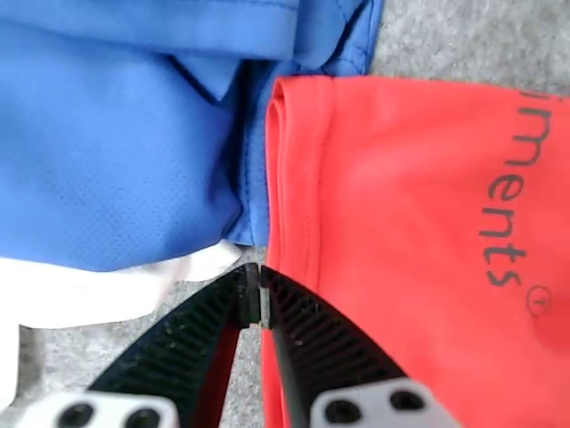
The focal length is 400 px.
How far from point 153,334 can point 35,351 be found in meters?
0.108

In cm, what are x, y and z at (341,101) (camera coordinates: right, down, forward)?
(2.1, -3.3, 12.5)

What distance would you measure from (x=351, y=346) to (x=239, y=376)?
0.094 metres

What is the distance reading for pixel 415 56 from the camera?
0.481 ft

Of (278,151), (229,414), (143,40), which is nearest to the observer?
(143,40)

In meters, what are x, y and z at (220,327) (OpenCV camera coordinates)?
(-0.013, 0.028, 0.097)

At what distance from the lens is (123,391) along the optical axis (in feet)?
0.251

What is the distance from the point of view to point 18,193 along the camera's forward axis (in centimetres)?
10.4

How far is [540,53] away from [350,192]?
87mm

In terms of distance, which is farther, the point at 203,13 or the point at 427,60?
the point at 427,60

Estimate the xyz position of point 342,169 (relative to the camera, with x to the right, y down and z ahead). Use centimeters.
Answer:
(2.2, -1.3, 13.4)

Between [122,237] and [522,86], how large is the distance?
147mm

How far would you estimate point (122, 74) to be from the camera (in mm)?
103

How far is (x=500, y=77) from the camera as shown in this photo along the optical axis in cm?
14.8

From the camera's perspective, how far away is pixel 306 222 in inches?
5.18

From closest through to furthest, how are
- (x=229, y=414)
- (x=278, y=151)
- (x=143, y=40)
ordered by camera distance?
(x=143, y=40) < (x=278, y=151) < (x=229, y=414)

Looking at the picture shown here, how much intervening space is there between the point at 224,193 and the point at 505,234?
10.0 cm

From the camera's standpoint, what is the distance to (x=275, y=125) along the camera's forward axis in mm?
126

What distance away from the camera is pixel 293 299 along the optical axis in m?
0.108

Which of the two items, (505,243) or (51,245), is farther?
(505,243)

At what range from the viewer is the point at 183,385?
79mm

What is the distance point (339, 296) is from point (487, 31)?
0.353 feet
